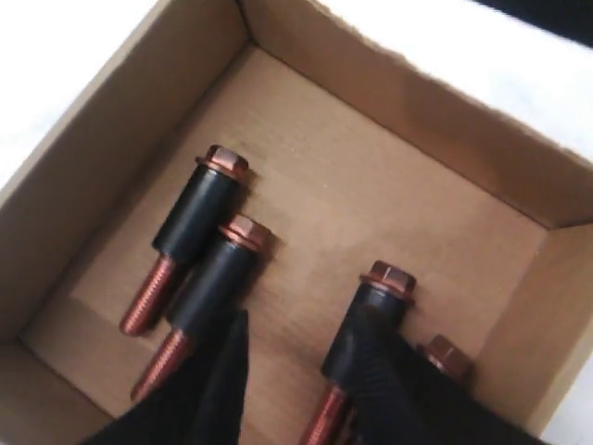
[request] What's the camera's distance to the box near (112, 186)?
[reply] 166 millimeters
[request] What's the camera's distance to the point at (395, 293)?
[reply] 154 millimeters
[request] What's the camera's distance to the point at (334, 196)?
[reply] 175 millimeters
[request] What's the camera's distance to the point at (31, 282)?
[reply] 158 millimeters
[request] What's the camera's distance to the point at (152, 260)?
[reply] 172 millimeters
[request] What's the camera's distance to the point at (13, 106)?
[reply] 179 millimeters
